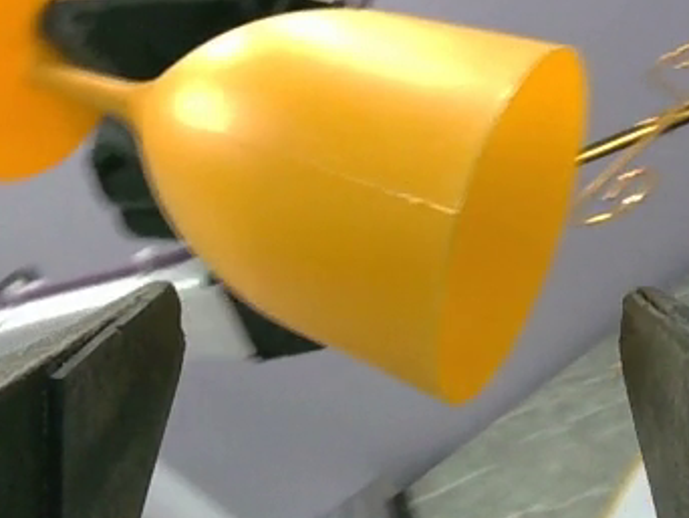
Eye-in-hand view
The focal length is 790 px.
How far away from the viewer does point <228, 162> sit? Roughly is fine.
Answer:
17 centimetres
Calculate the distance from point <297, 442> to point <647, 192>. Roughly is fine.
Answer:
48 centimetres
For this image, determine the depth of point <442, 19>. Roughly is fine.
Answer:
78 centimetres
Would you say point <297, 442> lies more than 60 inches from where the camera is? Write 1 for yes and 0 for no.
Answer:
0
